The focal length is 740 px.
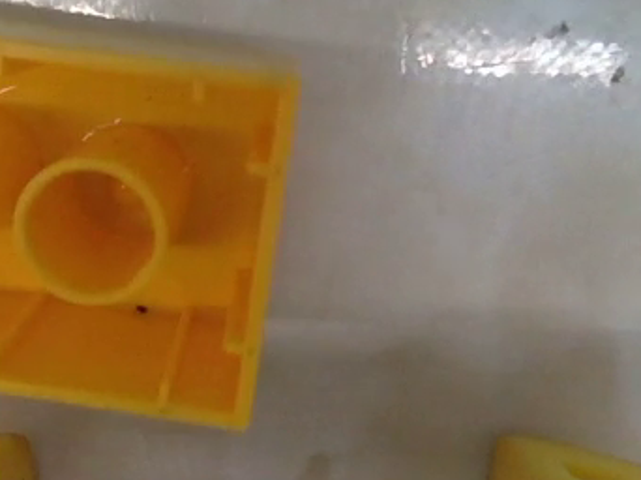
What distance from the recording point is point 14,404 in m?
0.091

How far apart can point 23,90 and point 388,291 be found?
0.047 metres

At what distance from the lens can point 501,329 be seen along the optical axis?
91 mm

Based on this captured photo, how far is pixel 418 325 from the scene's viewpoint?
0.090 metres

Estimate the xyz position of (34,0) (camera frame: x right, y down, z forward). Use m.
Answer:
(-0.031, -0.026, 0.076)

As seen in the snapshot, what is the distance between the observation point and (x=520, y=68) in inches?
3.20

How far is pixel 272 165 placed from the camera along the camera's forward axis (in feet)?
0.207

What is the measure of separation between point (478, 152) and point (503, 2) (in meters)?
0.016

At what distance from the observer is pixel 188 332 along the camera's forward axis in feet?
0.261

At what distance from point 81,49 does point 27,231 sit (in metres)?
0.017

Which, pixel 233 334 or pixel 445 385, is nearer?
pixel 233 334

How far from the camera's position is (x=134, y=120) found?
7.7 centimetres

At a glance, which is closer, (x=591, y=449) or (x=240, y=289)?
(x=240, y=289)

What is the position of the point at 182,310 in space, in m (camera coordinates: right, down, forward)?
(-0.016, 0.008, 0.083)

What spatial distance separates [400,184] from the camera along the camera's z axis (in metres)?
0.085

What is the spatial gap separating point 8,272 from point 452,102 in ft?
0.173

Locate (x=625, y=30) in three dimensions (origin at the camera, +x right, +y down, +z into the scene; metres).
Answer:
(0.033, -0.023, 0.081)

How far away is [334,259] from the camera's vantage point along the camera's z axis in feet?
0.285

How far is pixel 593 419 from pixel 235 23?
65 mm

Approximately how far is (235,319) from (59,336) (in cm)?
1.8

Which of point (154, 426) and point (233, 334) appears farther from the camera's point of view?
point (154, 426)
